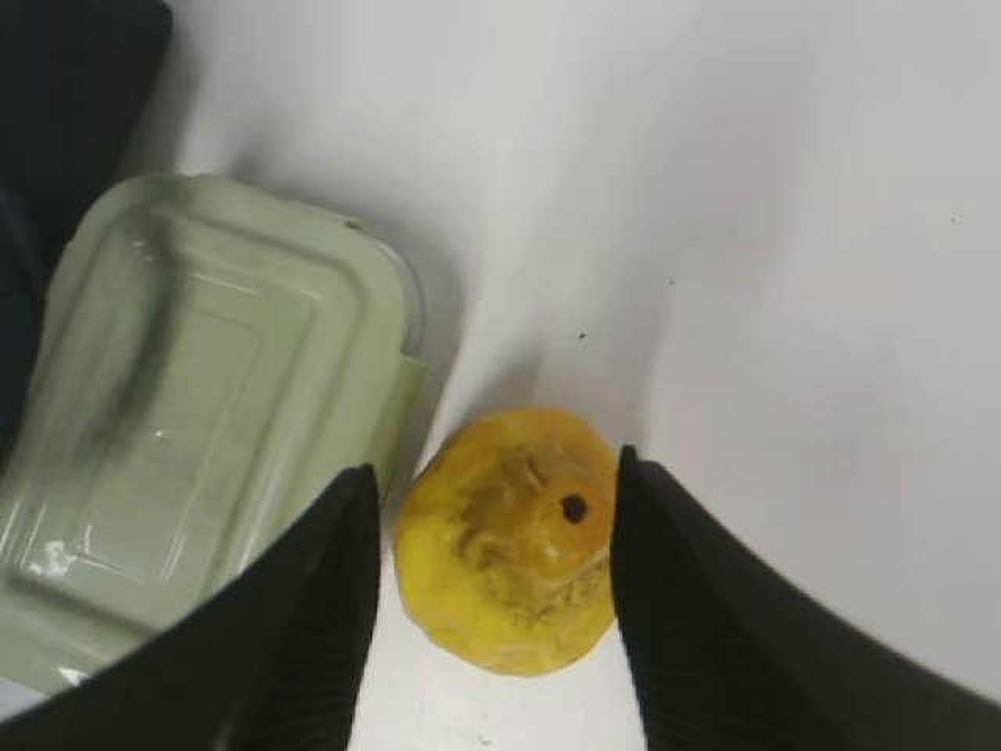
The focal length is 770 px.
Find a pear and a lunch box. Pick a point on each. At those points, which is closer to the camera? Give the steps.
Pear: at (507, 540), depth ≈ 17.8 cm
Lunch box: at (204, 424), depth ≈ 20.7 cm
Depths: 17.8 < 20.7
Answer: pear
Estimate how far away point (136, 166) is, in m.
0.285
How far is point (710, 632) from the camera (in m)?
0.077
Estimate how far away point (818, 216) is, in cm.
25.9
